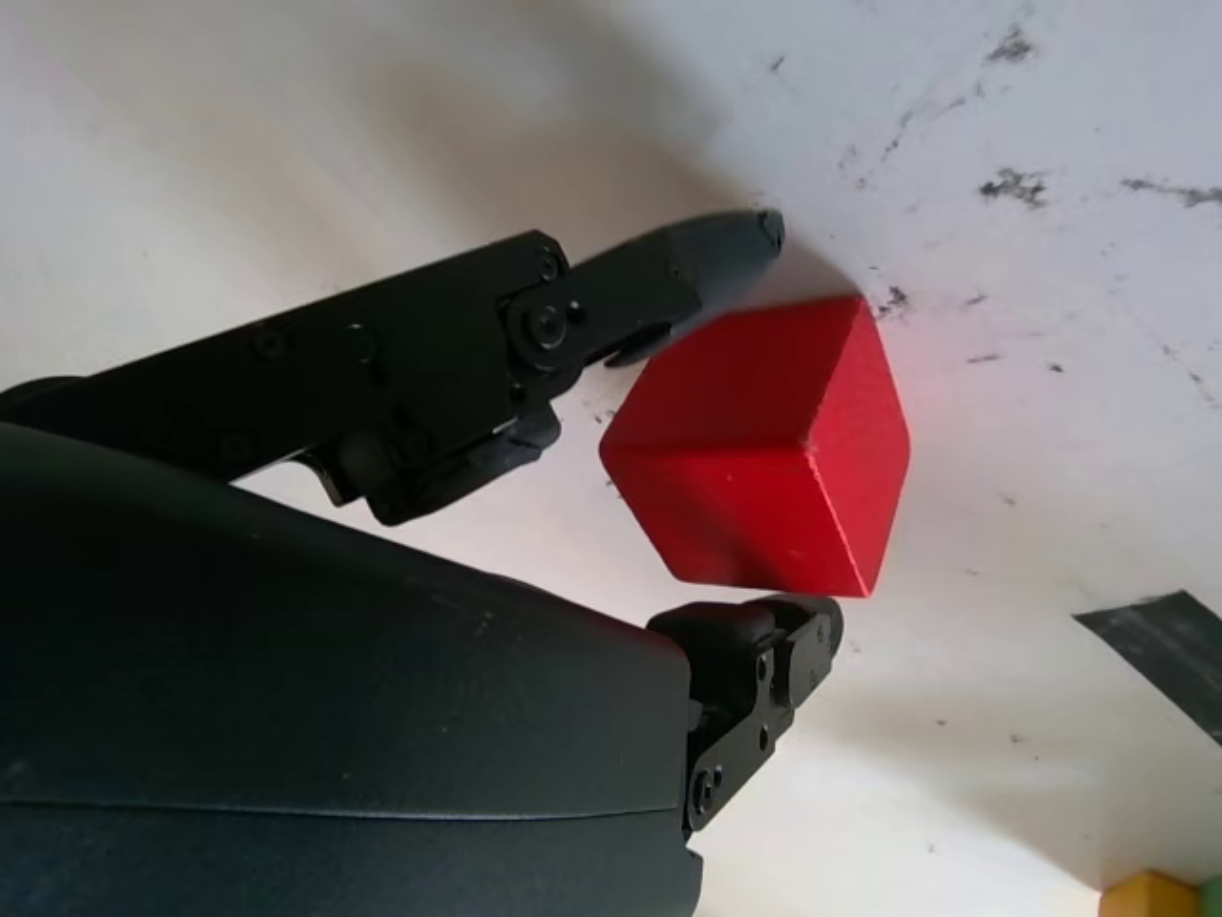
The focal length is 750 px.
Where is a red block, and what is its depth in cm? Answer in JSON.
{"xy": [764, 447], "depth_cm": 13.8}
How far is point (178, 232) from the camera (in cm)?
25.2
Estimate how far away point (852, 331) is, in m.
0.153
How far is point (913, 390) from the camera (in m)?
0.172
